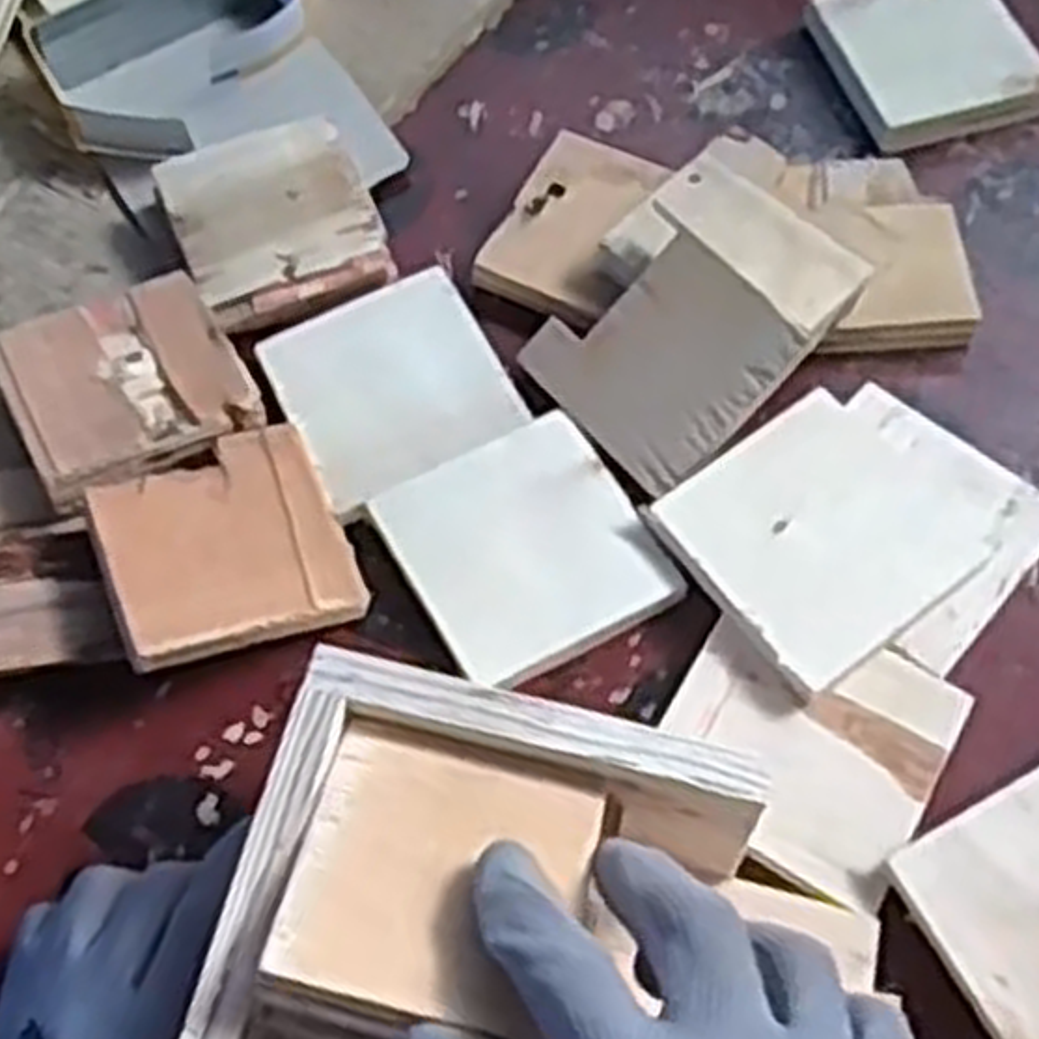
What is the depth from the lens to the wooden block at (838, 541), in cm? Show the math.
Opposite edges: (746, 633), (935, 463)
Physical span across the view ≈ 9.6 cm
Span in the image = √((935 − 746)² + (633 − 463)²) = 254 px
Focal length ≈ 1470 px
Depth = focal length × physical span / span in the image = 1470 × 9.6 / 254 = 55.6 cm
